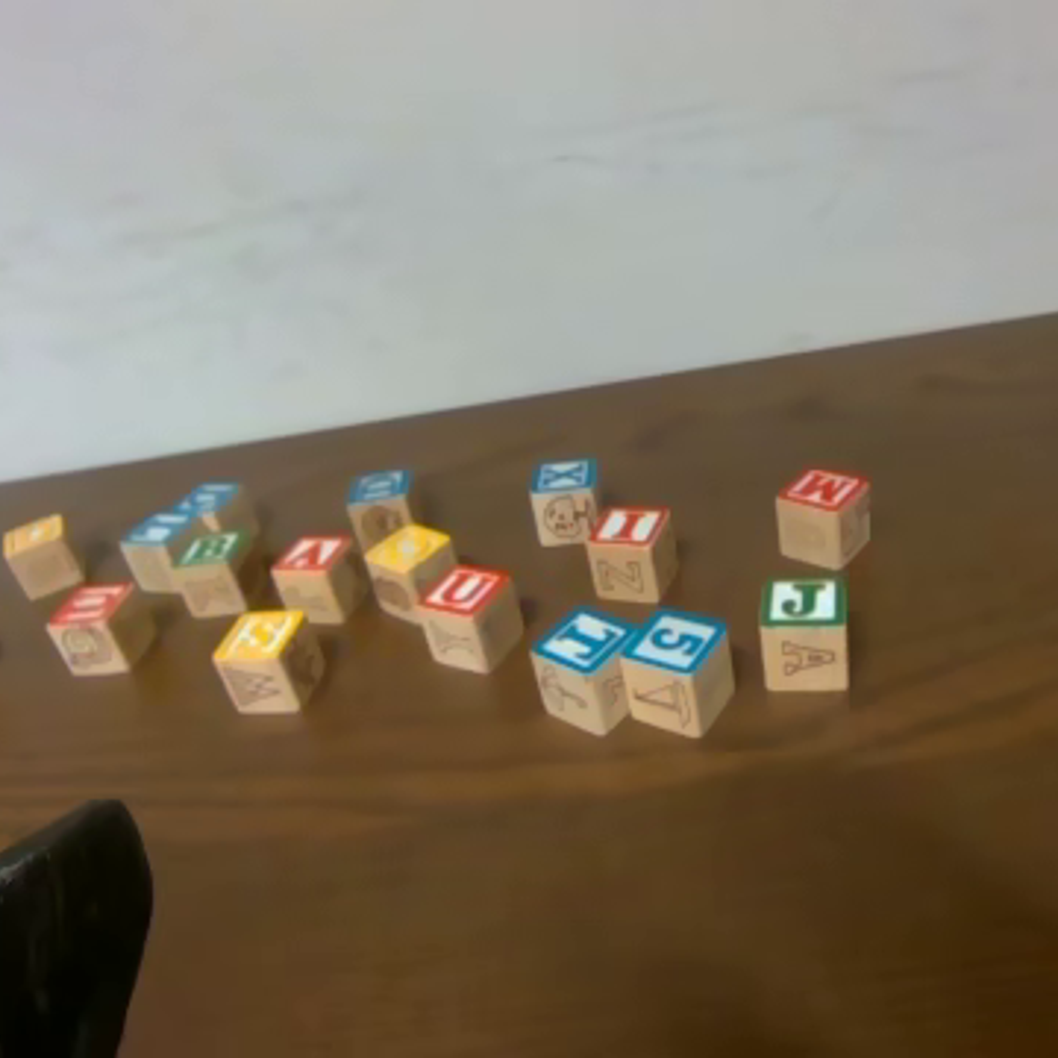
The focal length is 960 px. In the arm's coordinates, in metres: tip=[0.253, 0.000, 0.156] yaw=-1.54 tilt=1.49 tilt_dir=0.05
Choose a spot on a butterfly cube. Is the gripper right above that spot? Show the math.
Butterfly cube: pixel (577, 650)
Spot straight below the gripper: below the picture
Error right in the picture ≈ -0.034 m
Error up in the picture ≈ 0.212 m
Picture right, in the arm's axes = (cos(yaw), sin(yaw)) = (cos(-1.54), sin(-1.54)) = (0.031, -1.000)
Picture up, in the arm's axes = (-sin(yaw), cos(yaw)) = (1.000, 0.031)
Move = error right × picture right + error up × picture up = -0.034 × (0.031, -1.000) + 0.212 × (1.000, 0.031) = (0.211, 0.041) m
Goal = tip + move = (0.253, 0.000) + (0.211, 0.041) = (0.464, 0.041) m
Length of the move = √(0.211² + 0.041²) = 0.215 m
Lined up (within 0.02 m)? 0.215 ≥ 0.02, so no
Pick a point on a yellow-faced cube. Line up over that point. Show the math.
Yellow-faced cube: pixel (271, 662)
Spot straight below the gripper: below the picture
Error right in the picture ≈ -0.158 m
Error up in the picture ≈ 0.233 m
Picture right, in the arm's axes = (cos(yaw), sin(yaw)) = (cos(-1.54), sin(-1.54)) = (0.031, -1.000)
Picture up, in the arm's axes = (-sin(yaw), cos(yaw)) = (1.000, 0.031)
Move = error right × picture right + error up × picture up = -0.158 × (0.031, -1.000) + 0.233 × (1.000, 0.031) = (0.228, 0.165) m
Goal = tip + move = (0.253, 0.000) + (0.228, 0.165) = (0.481, 0.165) m
Length of the move = √(0.228² + 0.165²) = 0.281 m
Lined up to begin with (within 0.02 m)? 0.281 ≥ 0.02, so no
